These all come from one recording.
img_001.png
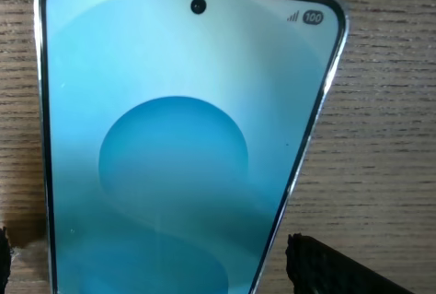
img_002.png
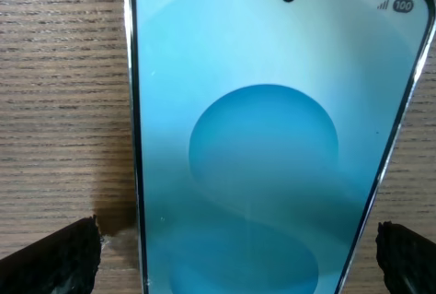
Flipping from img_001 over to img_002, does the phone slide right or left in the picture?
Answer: Right
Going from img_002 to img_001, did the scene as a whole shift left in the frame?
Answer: Yes
